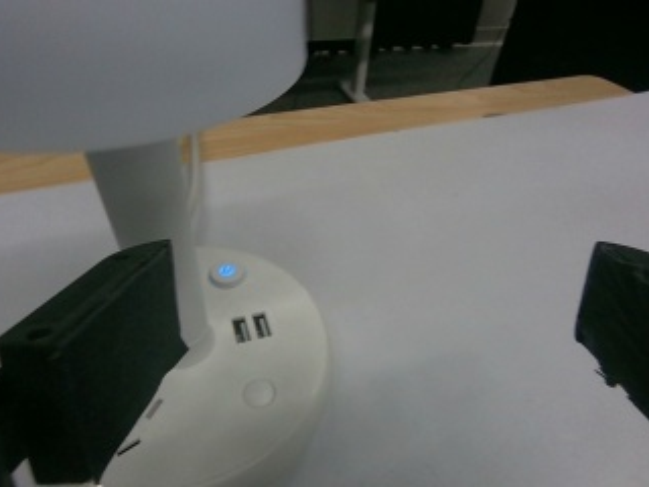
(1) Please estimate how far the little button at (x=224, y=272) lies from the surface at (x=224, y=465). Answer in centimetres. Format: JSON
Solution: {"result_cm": 8.4}
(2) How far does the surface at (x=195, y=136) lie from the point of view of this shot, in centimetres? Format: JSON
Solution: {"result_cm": 33.6}
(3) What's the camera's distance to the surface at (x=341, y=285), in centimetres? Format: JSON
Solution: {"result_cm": 24.5}
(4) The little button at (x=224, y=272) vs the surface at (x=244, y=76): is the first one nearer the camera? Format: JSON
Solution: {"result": false}
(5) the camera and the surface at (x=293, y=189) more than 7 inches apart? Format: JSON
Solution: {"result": true}
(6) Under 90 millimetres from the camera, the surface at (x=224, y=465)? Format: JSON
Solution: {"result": false}
